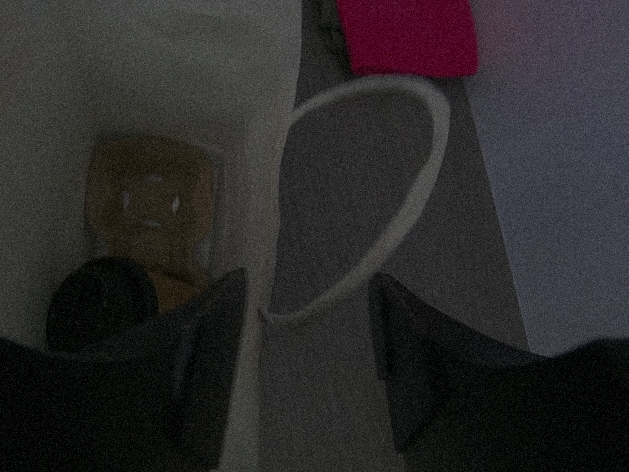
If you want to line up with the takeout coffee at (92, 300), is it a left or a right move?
Left.
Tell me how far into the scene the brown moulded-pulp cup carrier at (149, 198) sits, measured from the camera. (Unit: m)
0.381 m.
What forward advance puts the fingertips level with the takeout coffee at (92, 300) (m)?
0.048 m.
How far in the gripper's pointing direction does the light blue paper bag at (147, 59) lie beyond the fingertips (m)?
0.148 m.
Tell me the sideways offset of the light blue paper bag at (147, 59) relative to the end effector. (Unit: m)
Left by 0.100 m.
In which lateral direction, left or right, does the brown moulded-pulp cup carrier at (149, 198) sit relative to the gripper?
Left.
